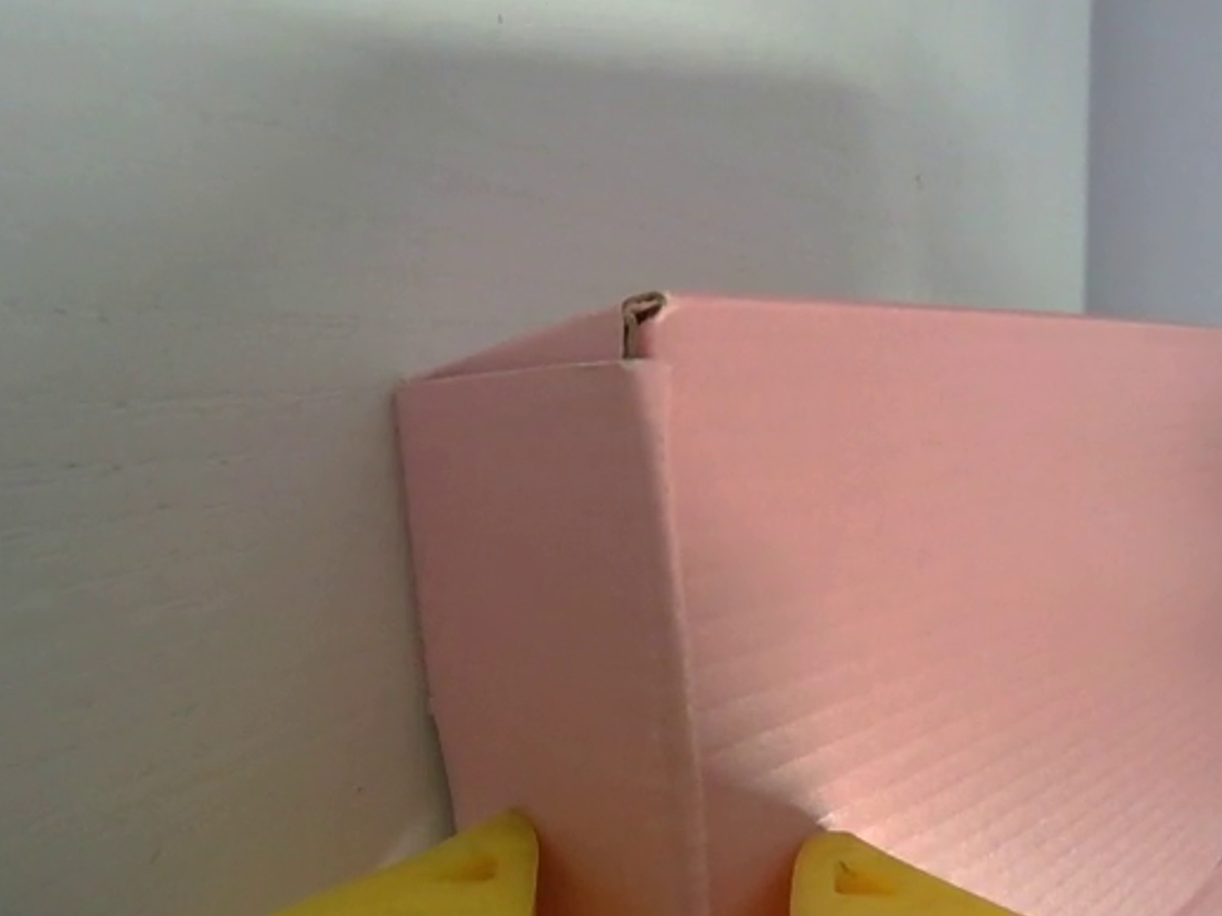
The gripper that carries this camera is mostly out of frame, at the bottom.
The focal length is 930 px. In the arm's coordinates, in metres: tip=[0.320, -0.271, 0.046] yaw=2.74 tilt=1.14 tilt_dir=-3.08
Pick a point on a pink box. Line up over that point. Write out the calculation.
Pink box: at (909, 577)
Spot straight below the gripper: (457, 830)
Gap right in the image ≈ 0.014 m
Gap up in the image ≈ 0.030 m
Image right, in the arm's axes = (cos(yaw), sin(yaw)) = (cos(2.74), sin(2.74)) = (-0.920, 0.391)
Image up, in the arm's axes = (-sin(yaw), cos(yaw)) = (-0.391, -0.920)
Move = gap right × image right + gap up × image up = 0.014 × (-0.920, 0.391) + 0.030 × (-0.391, -0.920) = (-0.025, -0.022) m
Goal = tip + move = (0.320, -0.271) + (-0.025, -0.022) = (0.295, -0.293) m
Distance to move = √((-0.025)² + (-0.022)²) = 0.033 m
Already lined up (within 0.02 m)? 0.033 ≥ 0.02, so no
